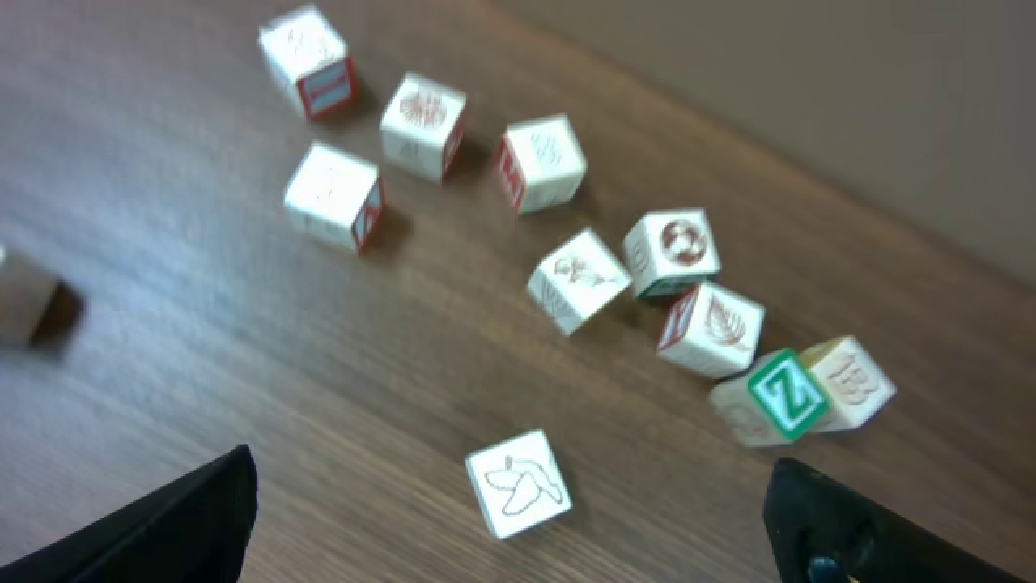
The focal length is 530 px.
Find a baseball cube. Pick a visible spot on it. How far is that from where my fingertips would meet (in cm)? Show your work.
Where the fingertips would meet: pixel (512, 483), depth ≈ 9.5 cm
Baseball cube: pixel (541, 162), depth ≈ 24.1 cm
Forward = object depth − fingertip depth = 24.1 − 9.5 = 14.6 cm
Right of the fingertips ≈ 1.3 cm
Down from the fingertips ≈ -9.3 cm
Total distance = √(forward² + right² + down²) = √(14.6² + 1.3² + (-9.3)²) = 17.4 cm
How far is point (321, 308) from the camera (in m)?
0.23
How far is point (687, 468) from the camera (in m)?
0.23
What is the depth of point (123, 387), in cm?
20.9
